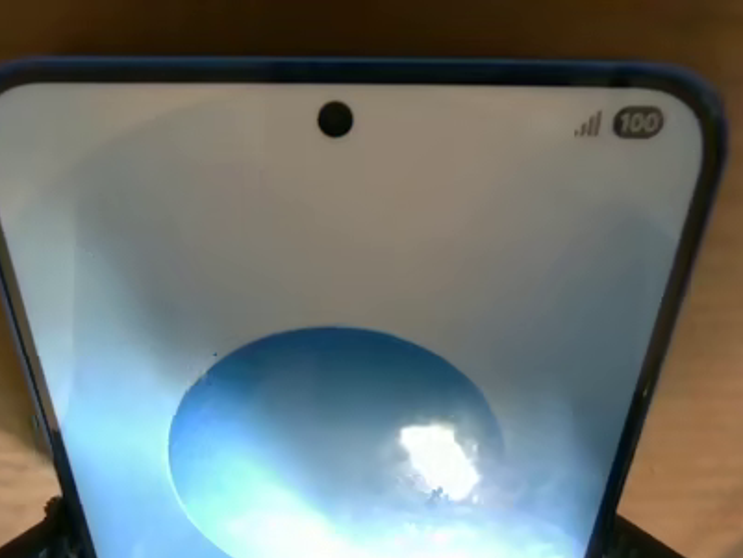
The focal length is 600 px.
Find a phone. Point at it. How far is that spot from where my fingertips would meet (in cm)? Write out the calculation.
Where the fingertips would meet: pixel (333, 548), depth ~ 9.5 cm
Phone: pixel (345, 256), depth ~ 6.4 cm
Forward = object depth - fingertip depth = 6.4 - 9.5 = -3.1 cm
Right of the fingertips ~ 0.2 cm
Down from the fingertips ~ -4.2 cm
Total distance = sqrt(forward**2 + right**2 + down**2) = sqrt((-3.1)**2 + 0.2**2 + (-4.2)**2) = 5.2 cm
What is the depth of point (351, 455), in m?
0.08
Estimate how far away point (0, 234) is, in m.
0.06
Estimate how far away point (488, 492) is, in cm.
7.9
